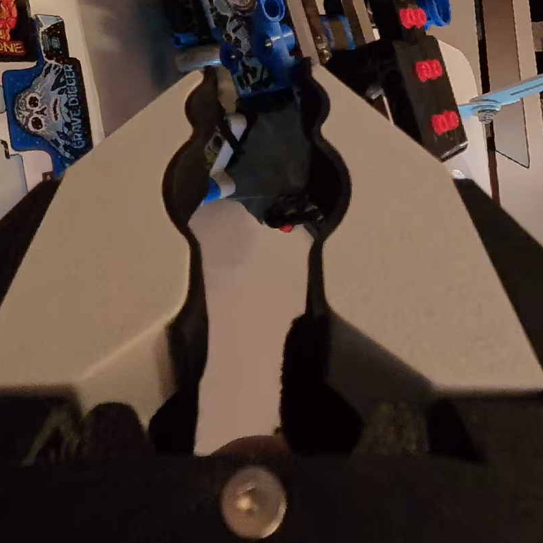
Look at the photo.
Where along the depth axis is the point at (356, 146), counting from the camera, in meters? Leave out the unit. 0.100
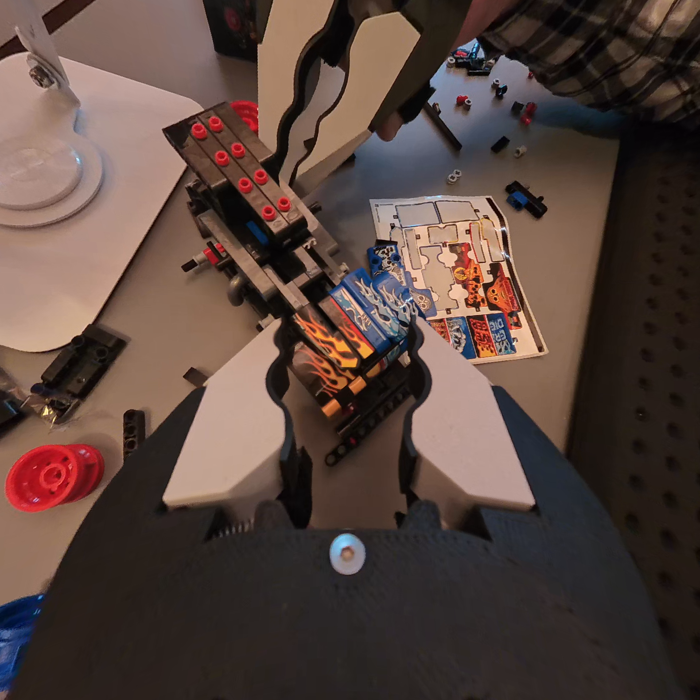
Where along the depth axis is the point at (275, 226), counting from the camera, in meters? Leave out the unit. 0.131
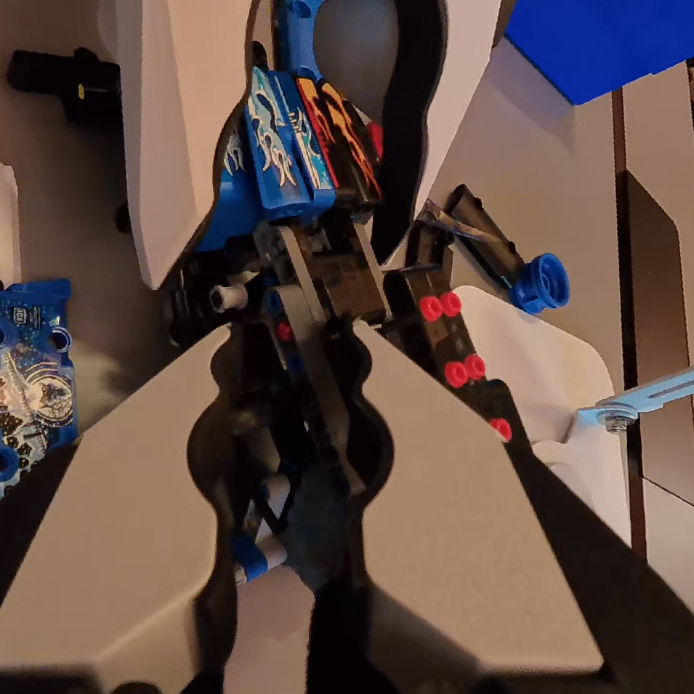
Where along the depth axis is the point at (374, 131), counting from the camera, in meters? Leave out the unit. 0.191
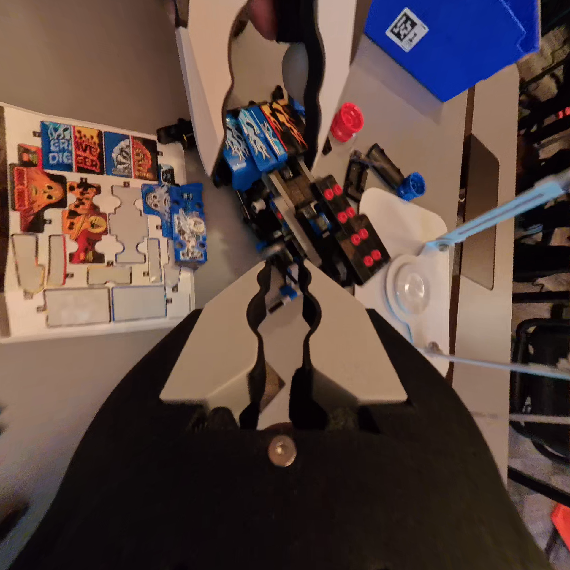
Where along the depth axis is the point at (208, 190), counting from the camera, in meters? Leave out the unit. 0.198
